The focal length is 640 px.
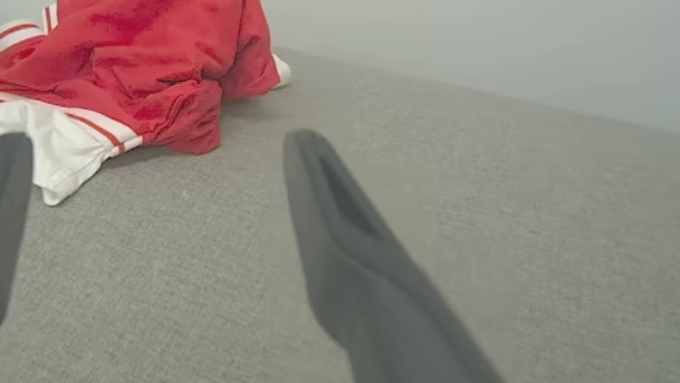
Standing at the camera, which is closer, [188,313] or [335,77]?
[188,313]

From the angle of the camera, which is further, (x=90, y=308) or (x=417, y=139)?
(x=417, y=139)

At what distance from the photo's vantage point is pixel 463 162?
16.24 inches

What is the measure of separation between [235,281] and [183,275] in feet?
0.080

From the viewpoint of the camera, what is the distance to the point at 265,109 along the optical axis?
436 mm

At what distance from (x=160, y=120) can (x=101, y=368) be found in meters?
0.153

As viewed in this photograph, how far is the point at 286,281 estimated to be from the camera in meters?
0.304

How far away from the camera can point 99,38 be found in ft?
1.266

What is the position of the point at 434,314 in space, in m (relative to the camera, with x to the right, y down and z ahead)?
(0.010, 0.013, 0.076)

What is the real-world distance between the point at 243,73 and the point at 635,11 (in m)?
0.435

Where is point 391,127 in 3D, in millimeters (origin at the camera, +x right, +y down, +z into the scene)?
(33, -43, 439)

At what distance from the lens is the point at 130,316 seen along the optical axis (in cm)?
27.3

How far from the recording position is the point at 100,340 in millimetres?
260

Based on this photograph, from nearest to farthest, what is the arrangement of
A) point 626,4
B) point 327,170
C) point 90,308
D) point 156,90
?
point 327,170 < point 90,308 < point 156,90 < point 626,4

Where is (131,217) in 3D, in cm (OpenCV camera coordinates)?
(-10.8, 1.5, 32.3)

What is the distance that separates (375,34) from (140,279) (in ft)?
1.669

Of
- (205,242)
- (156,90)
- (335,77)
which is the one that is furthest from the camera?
(335,77)

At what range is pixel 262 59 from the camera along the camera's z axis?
0.397 metres

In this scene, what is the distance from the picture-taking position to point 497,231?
1.176 feet

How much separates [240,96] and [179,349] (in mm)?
191

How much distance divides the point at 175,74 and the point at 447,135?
185mm

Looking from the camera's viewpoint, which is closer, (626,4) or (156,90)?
(156,90)

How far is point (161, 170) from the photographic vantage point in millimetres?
358
